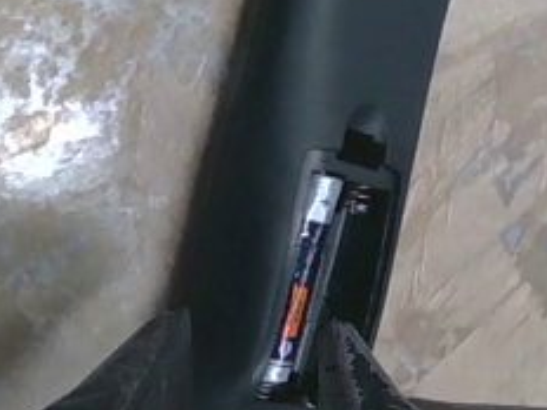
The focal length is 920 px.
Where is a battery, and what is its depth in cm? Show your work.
Pixel: (326, 187)
Endpoints: (276, 384), (329, 174)
Span in the image = √((329 − 276)² + (384 − 174)²) = 217 px
Physical span ≈ 4.3 cm
Distance = focal length × physical span ÷ span in the image = 920 × 4.3 ÷ 217 = 18.2 cm
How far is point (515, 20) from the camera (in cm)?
23.6
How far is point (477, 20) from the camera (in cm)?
22.7
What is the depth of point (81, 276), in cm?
17.4
